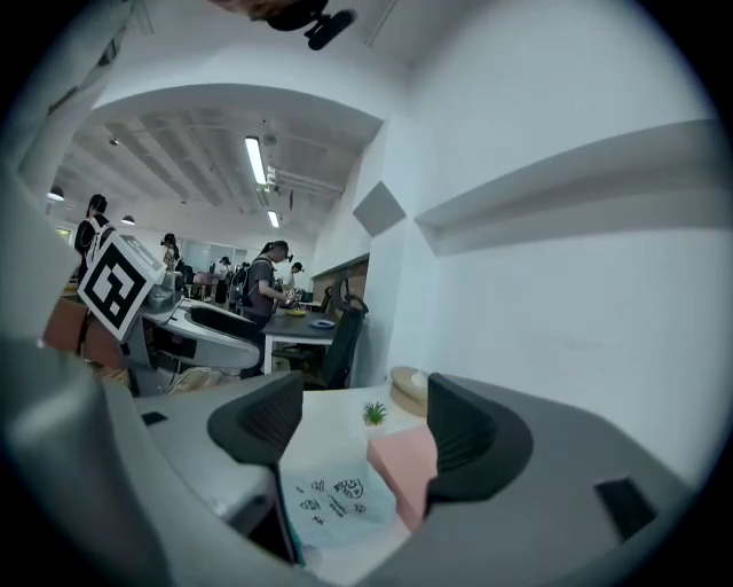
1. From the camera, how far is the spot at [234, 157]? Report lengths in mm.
Around 2368 millimeters.
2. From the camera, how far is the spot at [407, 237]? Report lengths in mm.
Around 749 millimeters.
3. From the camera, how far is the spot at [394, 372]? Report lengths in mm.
Around 587 millimeters.
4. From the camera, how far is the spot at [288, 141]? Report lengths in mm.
Around 1972 millimeters.
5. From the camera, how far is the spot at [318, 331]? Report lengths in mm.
Around 1426 millimeters.
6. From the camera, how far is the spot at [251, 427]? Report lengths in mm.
Around 47 millimeters.
